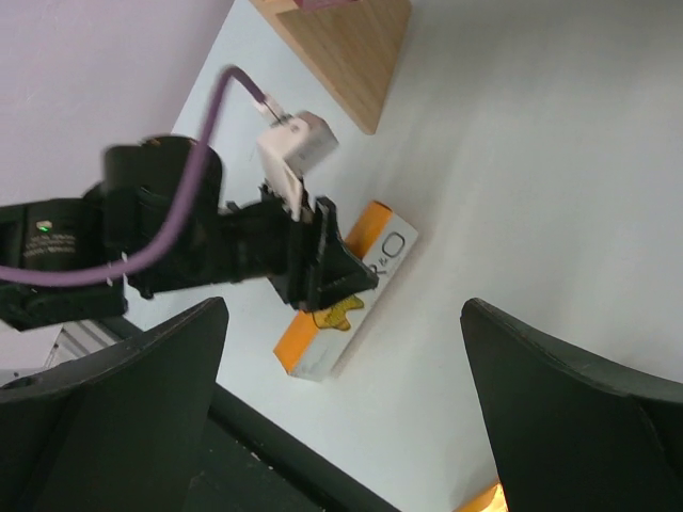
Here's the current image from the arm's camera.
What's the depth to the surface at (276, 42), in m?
~0.707 metres

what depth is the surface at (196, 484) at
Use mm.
~497 millimetres

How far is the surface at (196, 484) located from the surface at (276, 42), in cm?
~67.8 centimetres

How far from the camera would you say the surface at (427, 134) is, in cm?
~49.1 centimetres

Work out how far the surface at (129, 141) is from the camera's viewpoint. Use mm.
~764 millimetres

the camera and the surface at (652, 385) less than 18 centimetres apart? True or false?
true

